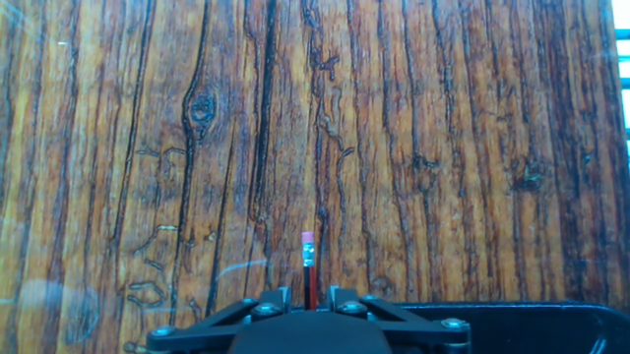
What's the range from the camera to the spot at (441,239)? Approximately 32.5 cm.
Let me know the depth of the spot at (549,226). Approximately 32.7 cm.
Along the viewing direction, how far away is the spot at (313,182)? Approximately 33.0 cm.
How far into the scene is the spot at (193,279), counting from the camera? Approximately 32.0 cm.
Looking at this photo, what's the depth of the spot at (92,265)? Approximately 32.1 cm.
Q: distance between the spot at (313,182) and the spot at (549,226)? Approximately 17.6 cm.
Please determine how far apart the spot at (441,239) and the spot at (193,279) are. Approximately 18.2 cm.
